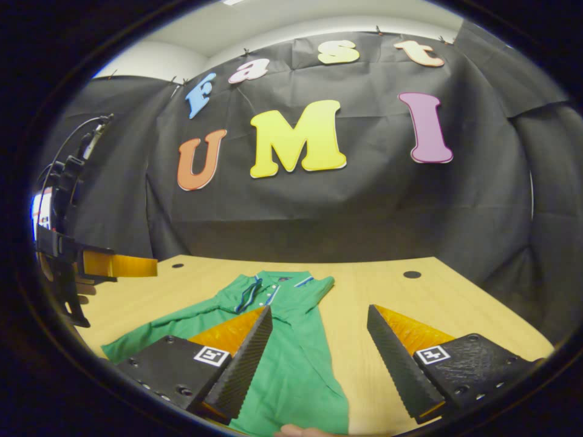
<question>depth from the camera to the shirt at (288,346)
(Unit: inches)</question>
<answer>10.3</answer>
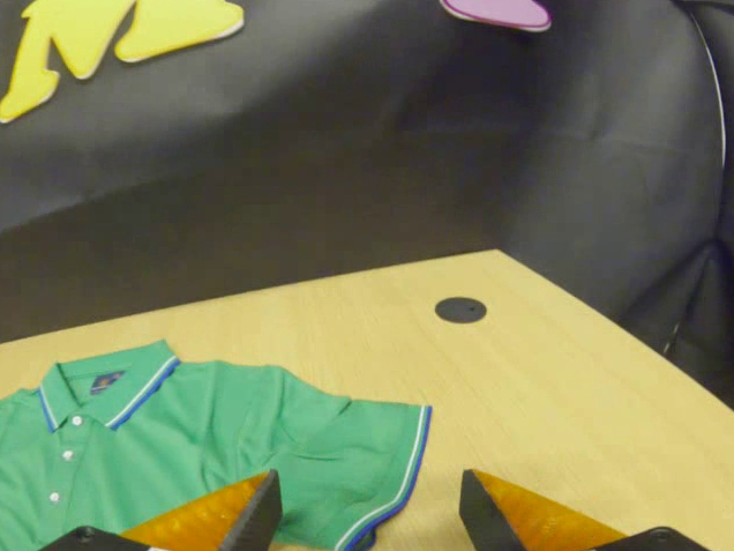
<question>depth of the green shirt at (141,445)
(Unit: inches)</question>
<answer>8.0</answer>
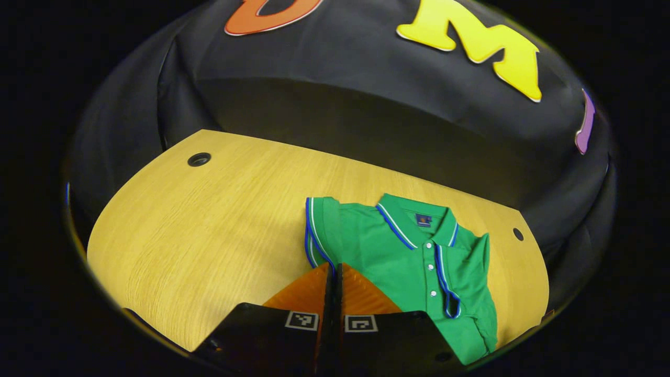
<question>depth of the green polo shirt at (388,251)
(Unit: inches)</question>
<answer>8.3</answer>
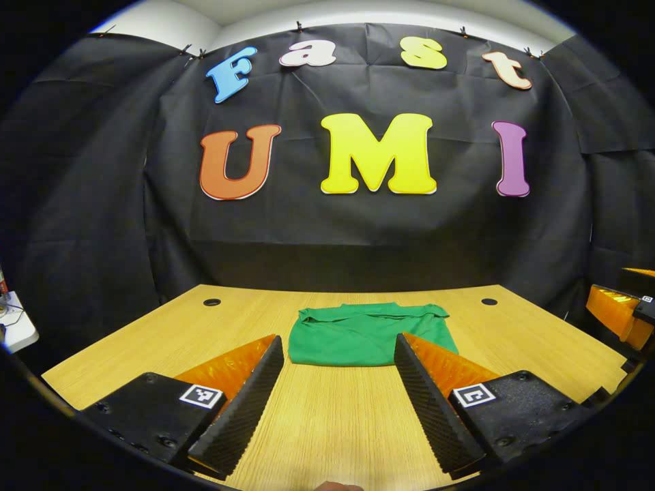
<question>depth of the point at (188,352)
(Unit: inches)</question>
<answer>12.7</answer>
